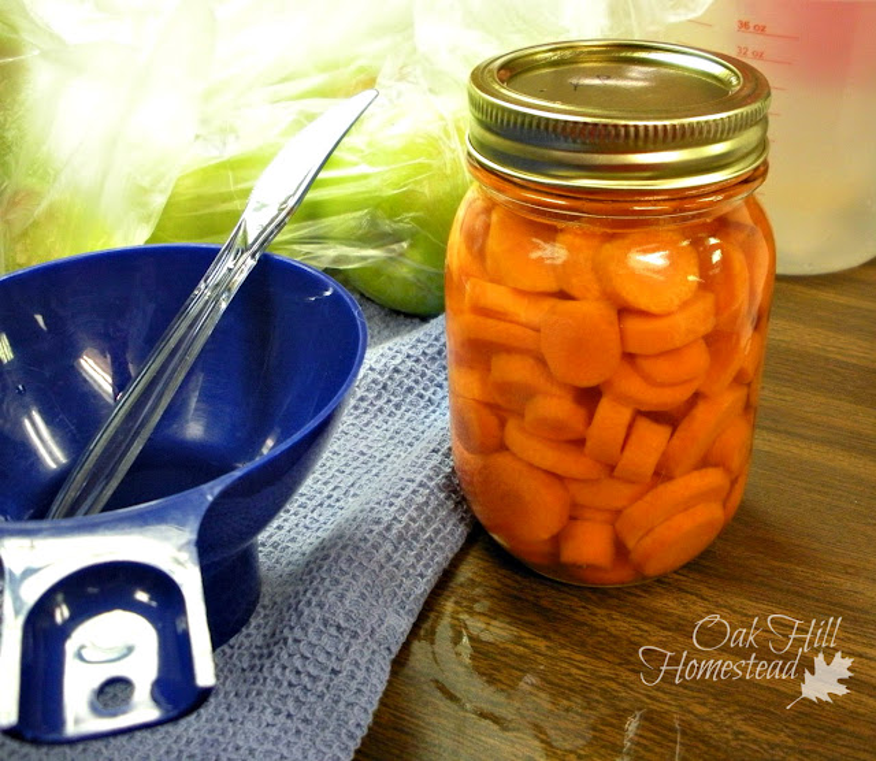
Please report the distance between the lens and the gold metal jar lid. ~34.4 cm.
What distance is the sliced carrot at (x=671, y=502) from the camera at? ~38.3 cm.
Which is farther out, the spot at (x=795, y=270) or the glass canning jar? The spot at (x=795, y=270).
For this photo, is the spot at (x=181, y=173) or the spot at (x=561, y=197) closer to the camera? The spot at (x=561, y=197).
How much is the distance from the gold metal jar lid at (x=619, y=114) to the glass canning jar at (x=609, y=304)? ~4.5 cm.
